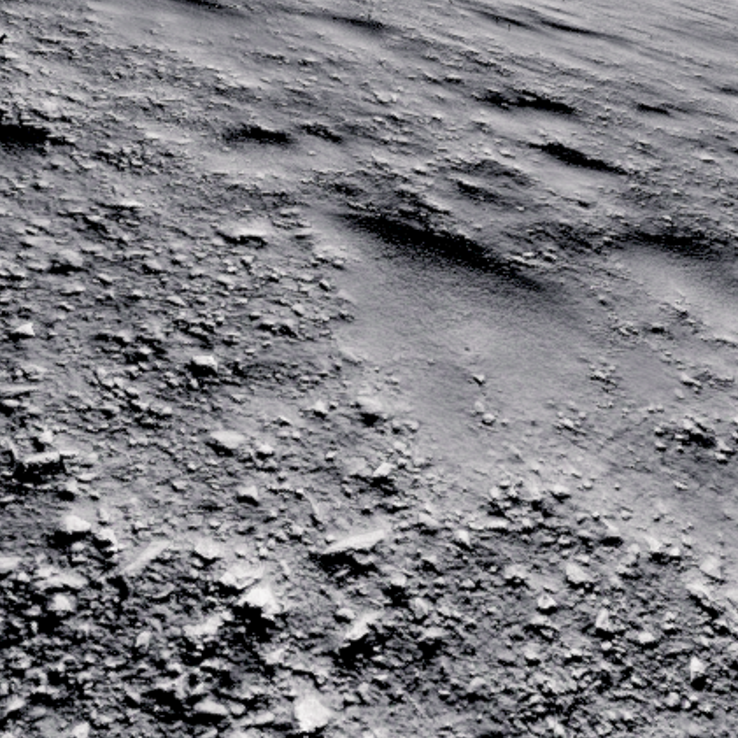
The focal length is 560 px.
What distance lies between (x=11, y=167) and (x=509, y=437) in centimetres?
261

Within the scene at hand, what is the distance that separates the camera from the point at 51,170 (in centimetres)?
279

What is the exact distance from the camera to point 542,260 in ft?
9.71

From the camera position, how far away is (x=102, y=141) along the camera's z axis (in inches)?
120

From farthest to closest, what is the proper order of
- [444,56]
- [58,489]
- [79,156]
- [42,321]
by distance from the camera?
[444,56] > [79,156] > [42,321] > [58,489]

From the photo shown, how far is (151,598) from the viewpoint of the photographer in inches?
60.5

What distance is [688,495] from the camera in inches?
79.0

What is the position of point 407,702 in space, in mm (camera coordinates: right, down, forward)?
(103, 820, 1448)

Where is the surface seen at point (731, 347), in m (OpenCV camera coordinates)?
(1.83, -0.11, 2.68)

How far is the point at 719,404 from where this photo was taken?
238 cm

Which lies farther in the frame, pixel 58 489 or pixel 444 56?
pixel 444 56

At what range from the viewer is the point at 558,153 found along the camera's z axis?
4055mm

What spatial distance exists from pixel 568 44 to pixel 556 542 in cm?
693

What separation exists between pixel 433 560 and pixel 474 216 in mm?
2107

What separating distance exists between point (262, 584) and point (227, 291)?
1.24 metres

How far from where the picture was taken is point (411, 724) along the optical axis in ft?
4.65

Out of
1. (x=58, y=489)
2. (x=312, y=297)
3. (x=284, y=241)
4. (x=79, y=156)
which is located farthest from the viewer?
(x=79, y=156)

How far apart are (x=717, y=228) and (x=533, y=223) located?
1463 millimetres

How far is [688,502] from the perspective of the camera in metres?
1.99

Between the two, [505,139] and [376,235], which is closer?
[376,235]

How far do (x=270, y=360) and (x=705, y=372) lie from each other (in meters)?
1.98

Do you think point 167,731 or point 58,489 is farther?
point 58,489

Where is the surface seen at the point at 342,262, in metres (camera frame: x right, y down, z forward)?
(-0.12, -0.52, 2.66)
